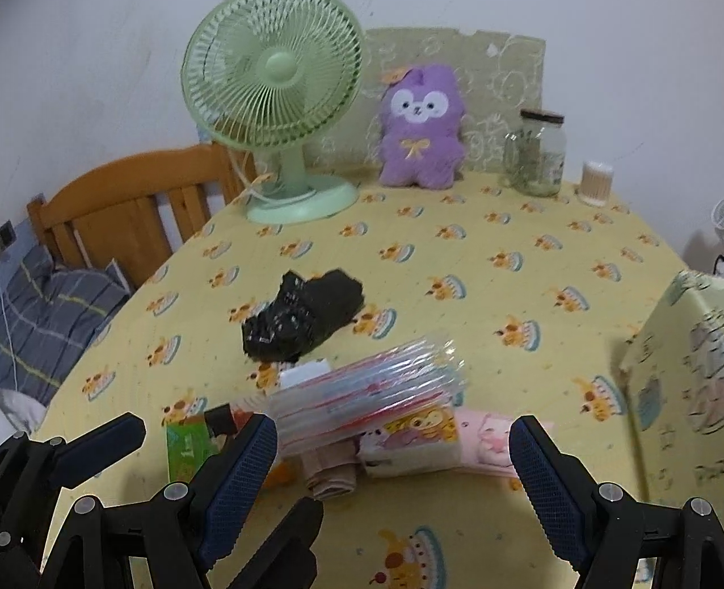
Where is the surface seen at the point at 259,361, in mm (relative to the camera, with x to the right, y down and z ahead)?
(-78, 49, 255)

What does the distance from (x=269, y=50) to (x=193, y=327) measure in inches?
11.57

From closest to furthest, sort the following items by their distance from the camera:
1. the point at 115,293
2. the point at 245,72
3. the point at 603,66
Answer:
1. the point at 245,72
2. the point at 603,66
3. the point at 115,293

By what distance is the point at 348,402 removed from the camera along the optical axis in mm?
164

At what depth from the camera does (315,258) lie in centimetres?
37.6

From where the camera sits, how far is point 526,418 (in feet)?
0.326

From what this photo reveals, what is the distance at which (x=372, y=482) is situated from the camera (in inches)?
6.65

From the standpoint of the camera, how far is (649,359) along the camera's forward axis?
0.156 metres

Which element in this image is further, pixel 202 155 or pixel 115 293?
pixel 115 293

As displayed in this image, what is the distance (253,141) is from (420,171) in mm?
260

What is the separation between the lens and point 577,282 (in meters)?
0.300

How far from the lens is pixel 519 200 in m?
0.484

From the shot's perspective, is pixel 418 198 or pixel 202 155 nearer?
pixel 418 198

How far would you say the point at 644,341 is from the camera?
16.5 centimetres

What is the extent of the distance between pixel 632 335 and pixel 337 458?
0.257m

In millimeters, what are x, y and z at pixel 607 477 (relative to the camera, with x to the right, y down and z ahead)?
(141, 103, 144)

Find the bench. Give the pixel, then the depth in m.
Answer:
[144,231], 0.772 m

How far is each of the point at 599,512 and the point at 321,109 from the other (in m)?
0.437
